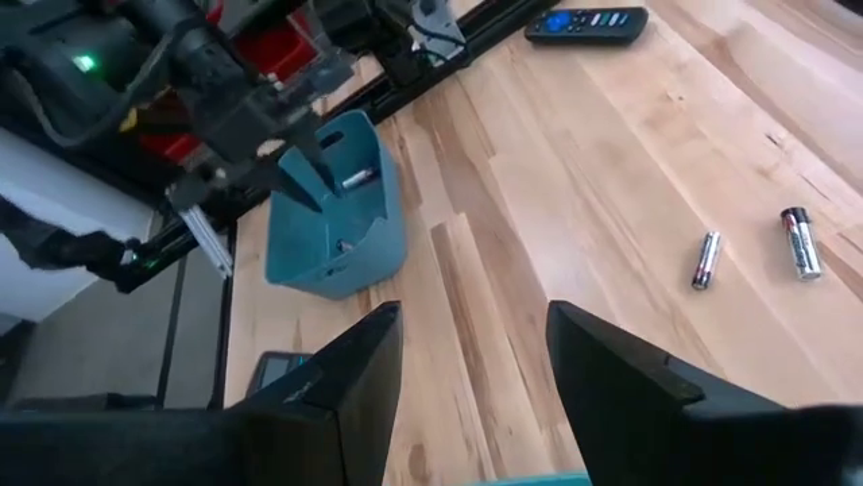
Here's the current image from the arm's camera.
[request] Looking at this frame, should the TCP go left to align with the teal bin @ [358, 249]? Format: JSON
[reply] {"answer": true}
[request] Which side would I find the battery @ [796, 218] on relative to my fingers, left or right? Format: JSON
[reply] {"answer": "right"}
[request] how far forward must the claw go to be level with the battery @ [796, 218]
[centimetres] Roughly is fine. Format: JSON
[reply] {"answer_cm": 19}
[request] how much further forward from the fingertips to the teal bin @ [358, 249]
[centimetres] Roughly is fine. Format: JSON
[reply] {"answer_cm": 30}
